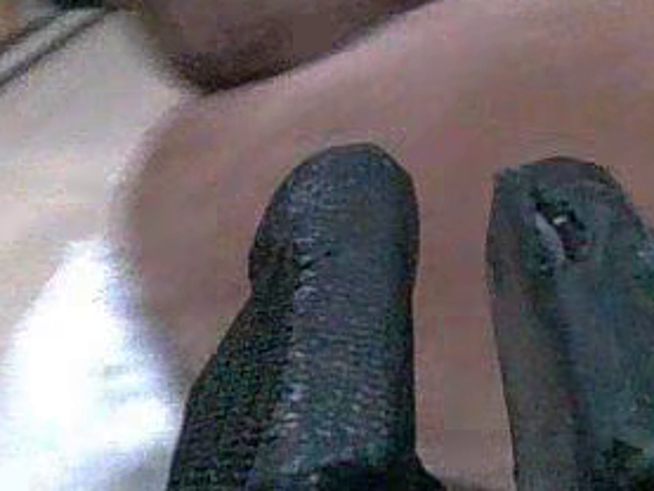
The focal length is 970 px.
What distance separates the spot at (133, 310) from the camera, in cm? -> 64.0 cm
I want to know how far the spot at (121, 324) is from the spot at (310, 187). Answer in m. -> 0.569 m
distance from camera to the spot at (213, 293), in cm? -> 57.6 cm
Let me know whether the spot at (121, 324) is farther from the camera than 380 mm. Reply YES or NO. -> YES
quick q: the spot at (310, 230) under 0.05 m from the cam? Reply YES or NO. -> NO
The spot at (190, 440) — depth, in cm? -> 6.7 cm
